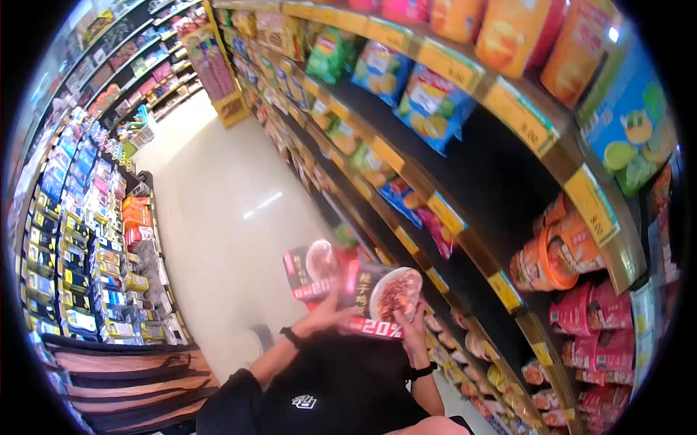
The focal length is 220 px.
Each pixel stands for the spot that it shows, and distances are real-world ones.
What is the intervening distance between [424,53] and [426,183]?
0.26m

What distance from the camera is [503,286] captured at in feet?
1.07

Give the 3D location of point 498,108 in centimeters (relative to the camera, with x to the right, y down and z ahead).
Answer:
(16.4, -11.3, 17.9)

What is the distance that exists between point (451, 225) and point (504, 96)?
27.1 centimetres

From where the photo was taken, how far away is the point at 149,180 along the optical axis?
5.979 feet

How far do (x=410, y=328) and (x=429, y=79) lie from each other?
1.643 feet

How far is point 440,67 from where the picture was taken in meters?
0.21

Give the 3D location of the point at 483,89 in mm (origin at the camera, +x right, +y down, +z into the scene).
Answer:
(152, -136, 184)

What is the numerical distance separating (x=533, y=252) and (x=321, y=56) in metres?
0.66

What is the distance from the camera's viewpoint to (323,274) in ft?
2.23

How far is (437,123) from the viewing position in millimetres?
391

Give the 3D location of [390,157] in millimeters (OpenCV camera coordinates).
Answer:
(94, -117, 456)

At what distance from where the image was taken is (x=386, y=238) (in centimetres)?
85.6

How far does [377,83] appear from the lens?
467 mm

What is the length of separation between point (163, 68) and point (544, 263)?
14.135 feet

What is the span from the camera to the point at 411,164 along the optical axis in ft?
1.42

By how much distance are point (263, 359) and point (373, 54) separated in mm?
746

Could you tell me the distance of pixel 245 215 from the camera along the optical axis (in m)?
2.27
